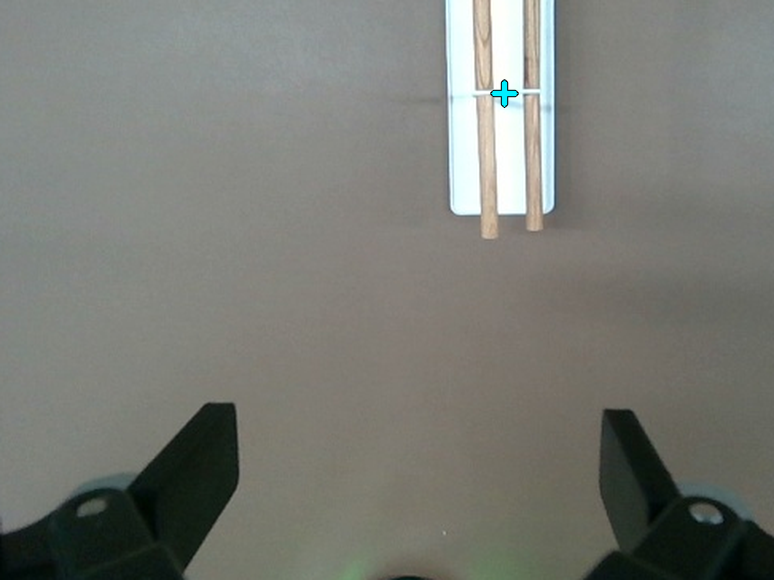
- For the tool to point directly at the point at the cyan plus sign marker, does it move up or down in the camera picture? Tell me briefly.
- Move up in the image.
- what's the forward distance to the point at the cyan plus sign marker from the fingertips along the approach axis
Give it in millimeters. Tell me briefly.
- Roughly 377 mm ahead of the tips.
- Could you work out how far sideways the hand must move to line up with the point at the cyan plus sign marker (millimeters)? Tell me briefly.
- Roughly 48 mm right.
